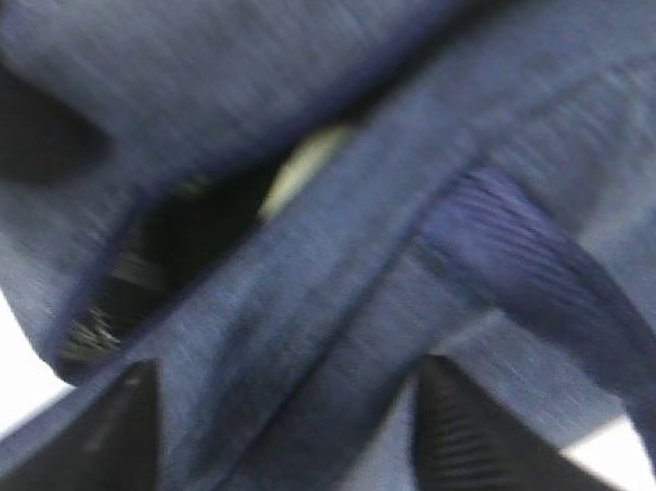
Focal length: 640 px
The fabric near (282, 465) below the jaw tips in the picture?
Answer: yes
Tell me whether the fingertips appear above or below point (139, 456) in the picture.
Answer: above
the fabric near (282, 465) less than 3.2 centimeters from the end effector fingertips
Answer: yes
